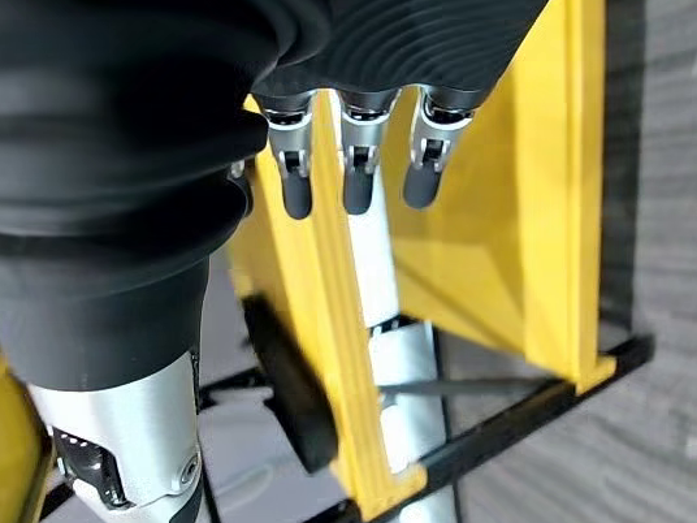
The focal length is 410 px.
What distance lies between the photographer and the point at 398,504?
0.459 meters

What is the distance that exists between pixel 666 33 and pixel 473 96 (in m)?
0.577

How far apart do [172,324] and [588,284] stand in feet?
1.766

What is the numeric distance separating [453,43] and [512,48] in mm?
16

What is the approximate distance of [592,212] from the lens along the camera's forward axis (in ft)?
1.577

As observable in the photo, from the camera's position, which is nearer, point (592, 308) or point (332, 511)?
point (332, 511)

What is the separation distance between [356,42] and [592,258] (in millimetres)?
510

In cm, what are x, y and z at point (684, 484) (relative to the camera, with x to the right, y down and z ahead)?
(50.4, 33.5, 61.5)

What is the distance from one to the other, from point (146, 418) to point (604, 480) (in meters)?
0.912

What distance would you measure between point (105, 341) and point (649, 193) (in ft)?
2.222

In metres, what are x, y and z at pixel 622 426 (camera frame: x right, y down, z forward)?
(0.452, 0.272, 0.684)

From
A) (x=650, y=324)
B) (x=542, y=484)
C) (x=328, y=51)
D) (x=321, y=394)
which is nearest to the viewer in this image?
(x=328, y=51)

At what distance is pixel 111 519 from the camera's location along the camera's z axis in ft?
0.274

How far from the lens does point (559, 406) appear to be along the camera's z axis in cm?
52.8

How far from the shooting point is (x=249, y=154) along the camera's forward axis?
6.3cm

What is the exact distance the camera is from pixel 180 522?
0.294 feet

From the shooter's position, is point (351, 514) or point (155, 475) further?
point (351, 514)

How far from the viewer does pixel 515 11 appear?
7.6cm

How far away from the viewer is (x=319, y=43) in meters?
0.065

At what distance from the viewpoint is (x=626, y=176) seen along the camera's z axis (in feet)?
1.916

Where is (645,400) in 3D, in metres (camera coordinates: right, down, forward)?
(0.457, 0.213, 0.638)

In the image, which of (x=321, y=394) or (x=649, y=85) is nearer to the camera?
(x=321, y=394)

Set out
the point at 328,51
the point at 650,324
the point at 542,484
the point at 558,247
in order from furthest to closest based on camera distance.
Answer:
the point at 542,484
the point at 650,324
the point at 558,247
the point at 328,51
